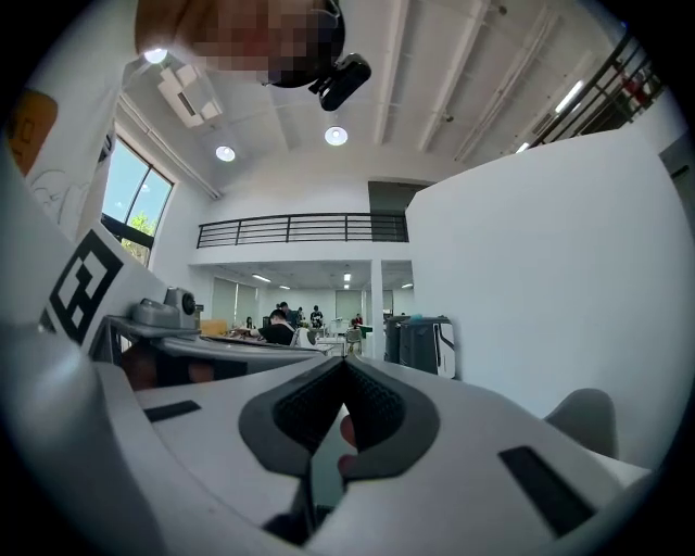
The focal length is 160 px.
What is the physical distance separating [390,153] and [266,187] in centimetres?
442.8

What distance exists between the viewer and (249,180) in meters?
4.572

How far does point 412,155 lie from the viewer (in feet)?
16.403

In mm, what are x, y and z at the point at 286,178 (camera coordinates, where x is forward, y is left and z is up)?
(4668, 1934, 3189)

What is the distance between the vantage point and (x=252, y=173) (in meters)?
4.602

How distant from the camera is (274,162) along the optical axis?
467.9 cm

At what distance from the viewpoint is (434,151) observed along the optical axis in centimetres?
456.0

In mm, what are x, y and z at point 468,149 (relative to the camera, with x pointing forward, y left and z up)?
(4119, -4339, 4543)

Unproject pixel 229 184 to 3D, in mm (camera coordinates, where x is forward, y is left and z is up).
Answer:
(4493, 3992, 3204)

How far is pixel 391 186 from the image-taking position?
4.893 meters

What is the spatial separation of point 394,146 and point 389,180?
1406 millimetres

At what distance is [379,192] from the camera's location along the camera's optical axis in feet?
15.818

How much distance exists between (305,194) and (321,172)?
3.269 ft

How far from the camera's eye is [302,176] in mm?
4699

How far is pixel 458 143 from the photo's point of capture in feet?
13.389
